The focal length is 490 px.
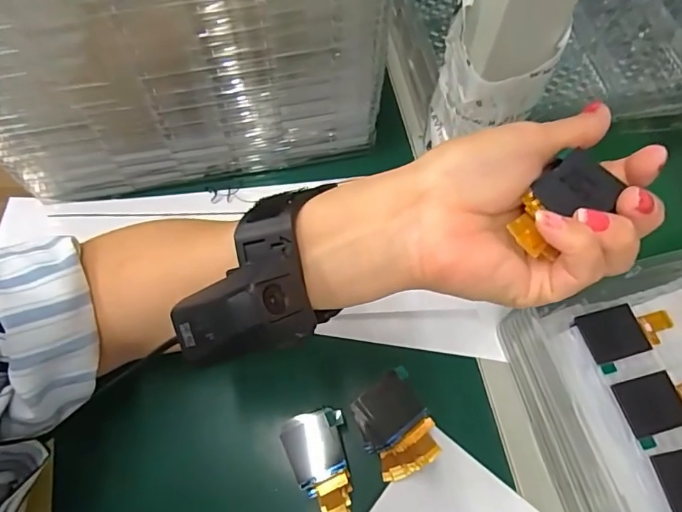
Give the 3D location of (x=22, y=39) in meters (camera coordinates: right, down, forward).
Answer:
(-0.162, -0.110, 0.249)

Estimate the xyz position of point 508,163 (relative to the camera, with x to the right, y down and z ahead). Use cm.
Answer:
(6.8, -3.7, 19.7)

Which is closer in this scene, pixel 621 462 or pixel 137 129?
pixel 621 462

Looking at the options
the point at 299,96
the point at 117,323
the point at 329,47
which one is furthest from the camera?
the point at 299,96

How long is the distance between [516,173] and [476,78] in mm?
85

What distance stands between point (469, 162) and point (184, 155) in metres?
0.23

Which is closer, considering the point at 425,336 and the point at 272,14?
the point at 272,14

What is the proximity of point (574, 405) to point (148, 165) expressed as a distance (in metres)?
0.32

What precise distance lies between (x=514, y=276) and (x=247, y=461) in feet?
0.77

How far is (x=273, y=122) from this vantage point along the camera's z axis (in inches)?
13.37

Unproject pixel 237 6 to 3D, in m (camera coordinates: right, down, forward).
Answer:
(-0.054, -0.131, 0.257)

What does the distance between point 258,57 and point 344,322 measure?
180 mm

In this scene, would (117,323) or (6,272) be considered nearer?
(6,272)

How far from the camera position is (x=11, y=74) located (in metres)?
0.26

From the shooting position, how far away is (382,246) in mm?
196

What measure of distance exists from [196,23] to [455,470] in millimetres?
304

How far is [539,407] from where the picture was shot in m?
0.30

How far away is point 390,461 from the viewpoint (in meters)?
0.30

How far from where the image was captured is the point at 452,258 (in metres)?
0.19

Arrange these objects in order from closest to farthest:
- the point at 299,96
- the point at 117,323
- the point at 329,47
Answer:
the point at 117,323 → the point at 329,47 → the point at 299,96

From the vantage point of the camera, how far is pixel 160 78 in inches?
11.37

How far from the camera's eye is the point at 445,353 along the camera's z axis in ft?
1.11

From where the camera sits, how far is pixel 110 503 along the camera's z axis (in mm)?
312
